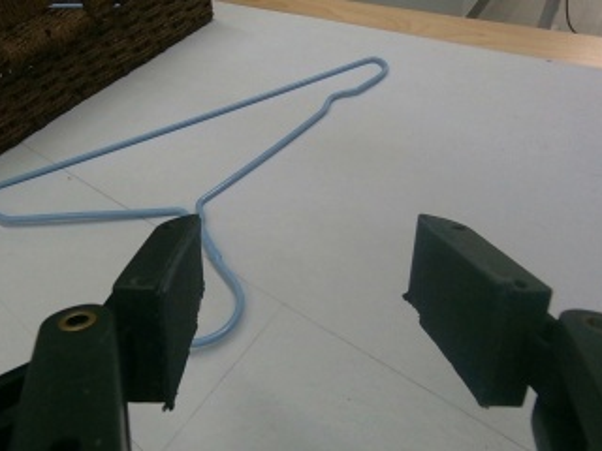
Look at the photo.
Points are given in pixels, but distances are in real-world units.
The point at (311, 181) and the point at (414, 104) sit about 115mm from each other.
Taking depth into account, the point at (570, 200) and the point at (516, 286) are 216mm apart.
Along the camera's viewing axis, the point at (516, 286) is 74mm out.
In this image, the depth of the point at (311, 181) is roughly 275mm.
As the crow flies, the point at (508, 136) to the point at (424, 337) is 170mm.
